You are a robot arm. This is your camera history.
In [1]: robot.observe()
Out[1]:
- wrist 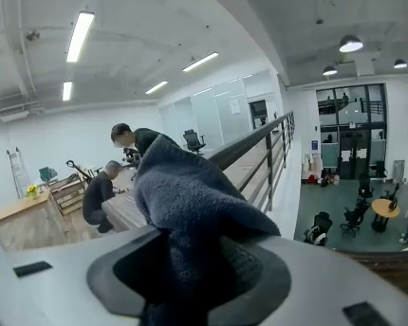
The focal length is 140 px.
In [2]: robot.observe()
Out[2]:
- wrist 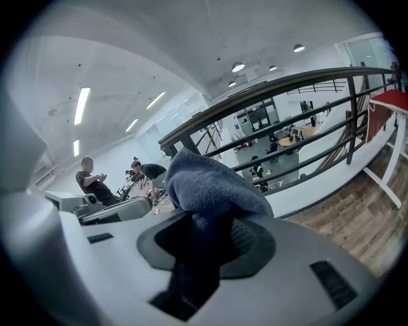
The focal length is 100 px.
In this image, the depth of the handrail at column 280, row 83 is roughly thirty-seven centimetres.
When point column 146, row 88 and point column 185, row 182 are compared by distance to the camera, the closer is point column 185, row 182.
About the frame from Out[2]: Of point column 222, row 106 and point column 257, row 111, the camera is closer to point column 222, row 106.
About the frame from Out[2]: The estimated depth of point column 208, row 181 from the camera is nine centimetres.
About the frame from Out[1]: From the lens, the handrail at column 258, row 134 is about one hundred one centimetres away.
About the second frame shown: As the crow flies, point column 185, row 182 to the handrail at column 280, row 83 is sixty-nine centimetres.
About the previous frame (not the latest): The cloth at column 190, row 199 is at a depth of nine centimetres.
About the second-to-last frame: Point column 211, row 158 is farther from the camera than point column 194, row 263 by forty-five centimetres.
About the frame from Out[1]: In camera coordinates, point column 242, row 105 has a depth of four hundred eighty-four centimetres.
